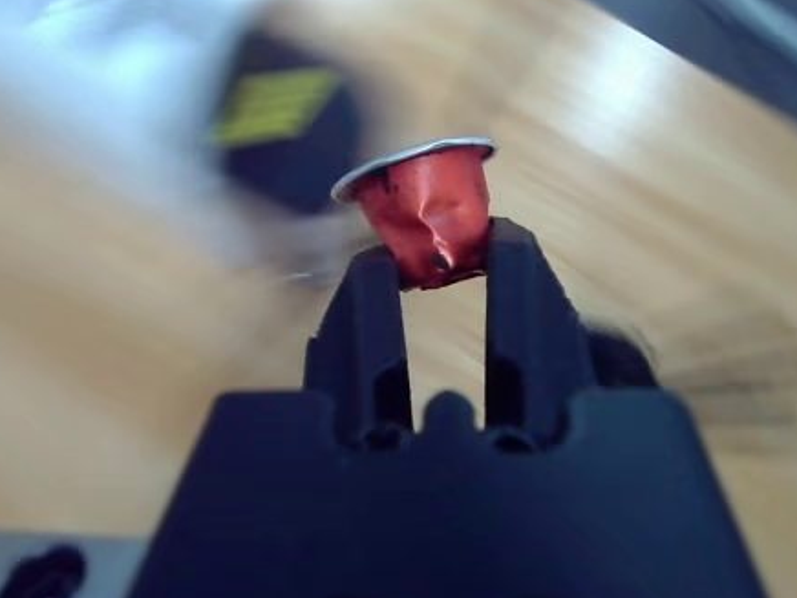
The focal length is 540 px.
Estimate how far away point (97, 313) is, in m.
0.38
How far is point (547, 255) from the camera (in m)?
0.46
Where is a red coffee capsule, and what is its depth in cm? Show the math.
Pixel: (423, 198)
Edge pixels: (407, 151), (449, 281)
Size in pixels = sqrt((449 - 407)^2 + (281 - 151)^2) = 137 px
Real size ≈ 3.0 cm
Distance from the camera = focal length * real size / size in pixels = 540 * 3.0 / 137 = 11.8 cm
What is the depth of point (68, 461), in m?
0.35
